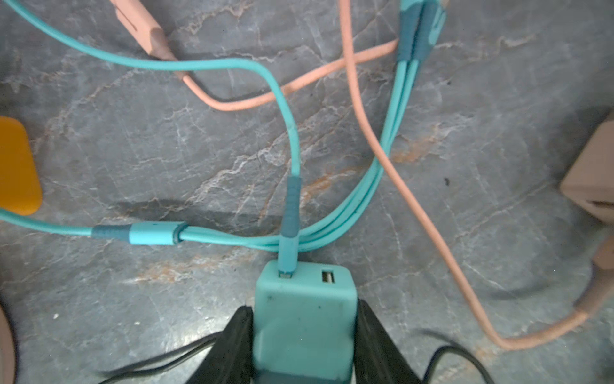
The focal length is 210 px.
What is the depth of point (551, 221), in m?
0.101
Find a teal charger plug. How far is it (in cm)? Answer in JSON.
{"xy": [305, 306], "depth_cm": 7.9}
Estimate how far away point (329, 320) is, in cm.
7.8
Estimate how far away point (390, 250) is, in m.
0.106
